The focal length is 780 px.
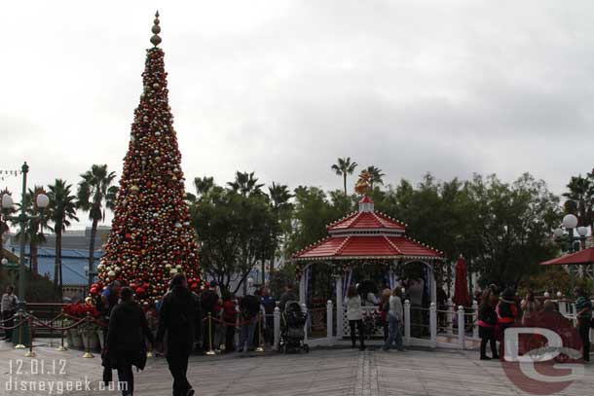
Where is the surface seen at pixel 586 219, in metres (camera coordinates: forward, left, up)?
(56.25, -20.93, -1.55)

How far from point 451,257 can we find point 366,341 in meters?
20.9

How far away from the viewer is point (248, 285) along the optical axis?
201 feet

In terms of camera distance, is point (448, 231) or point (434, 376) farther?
point (448, 231)

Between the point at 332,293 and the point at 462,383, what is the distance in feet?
57.8

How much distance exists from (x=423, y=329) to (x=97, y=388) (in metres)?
12.3

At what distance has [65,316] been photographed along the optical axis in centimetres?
2109

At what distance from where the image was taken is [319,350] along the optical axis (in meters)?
19.5

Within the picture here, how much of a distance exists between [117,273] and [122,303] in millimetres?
10640

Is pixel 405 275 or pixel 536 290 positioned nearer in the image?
pixel 405 275

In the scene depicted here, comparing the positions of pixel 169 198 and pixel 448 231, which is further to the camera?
pixel 448 231

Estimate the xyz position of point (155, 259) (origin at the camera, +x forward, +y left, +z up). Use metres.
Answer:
(21.08, 3.84, -1.66)

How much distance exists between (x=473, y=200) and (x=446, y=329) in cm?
2287

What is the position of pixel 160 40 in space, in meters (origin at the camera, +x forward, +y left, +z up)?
(22.77, 4.00, 4.61)

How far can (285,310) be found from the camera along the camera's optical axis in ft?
61.4

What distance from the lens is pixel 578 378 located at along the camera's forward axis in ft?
45.0

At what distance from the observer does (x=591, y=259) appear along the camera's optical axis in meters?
20.0

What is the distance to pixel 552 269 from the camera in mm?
45219

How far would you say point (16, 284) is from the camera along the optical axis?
50.1m

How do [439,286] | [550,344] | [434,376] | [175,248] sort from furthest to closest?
1. [439,286]
2. [175,248]
3. [550,344]
4. [434,376]

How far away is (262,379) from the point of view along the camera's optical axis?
1345 cm

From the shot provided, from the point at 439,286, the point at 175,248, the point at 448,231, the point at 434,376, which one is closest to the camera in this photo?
the point at 434,376

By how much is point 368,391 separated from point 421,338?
10053 millimetres
